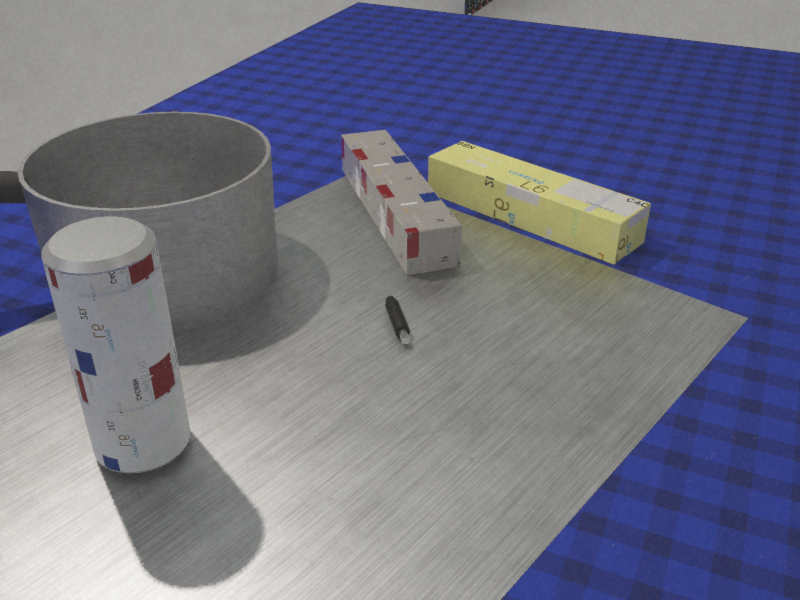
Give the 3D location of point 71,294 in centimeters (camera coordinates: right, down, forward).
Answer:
(-15.3, -0.3, 39.0)

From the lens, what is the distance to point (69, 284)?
0.387m

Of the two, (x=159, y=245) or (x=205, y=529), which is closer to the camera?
(x=205, y=529)

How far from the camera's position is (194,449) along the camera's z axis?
473 mm

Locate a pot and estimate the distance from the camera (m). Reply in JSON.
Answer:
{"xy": [162, 168], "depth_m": 0.675}

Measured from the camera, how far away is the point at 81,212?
51.6cm

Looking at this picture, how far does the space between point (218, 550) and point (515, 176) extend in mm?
407

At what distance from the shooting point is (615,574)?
0.402m

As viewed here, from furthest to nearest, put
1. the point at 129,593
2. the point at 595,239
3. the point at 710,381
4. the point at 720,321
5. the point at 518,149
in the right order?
the point at 518,149 > the point at 595,239 > the point at 720,321 > the point at 710,381 > the point at 129,593

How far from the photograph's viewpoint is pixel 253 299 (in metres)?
0.599

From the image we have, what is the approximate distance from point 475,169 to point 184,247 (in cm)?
27.5

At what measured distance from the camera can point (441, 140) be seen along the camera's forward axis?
85.4 centimetres

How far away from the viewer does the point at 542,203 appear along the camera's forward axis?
668 millimetres

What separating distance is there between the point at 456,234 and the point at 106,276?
0.300m

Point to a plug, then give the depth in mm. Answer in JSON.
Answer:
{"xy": [397, 319], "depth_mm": 565}

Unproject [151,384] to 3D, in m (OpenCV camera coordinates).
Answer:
(-0.127, 0.043, 0.428)

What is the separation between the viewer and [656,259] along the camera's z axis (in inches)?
25.71

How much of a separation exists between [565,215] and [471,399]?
213mm

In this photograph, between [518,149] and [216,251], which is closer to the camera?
[216,251]
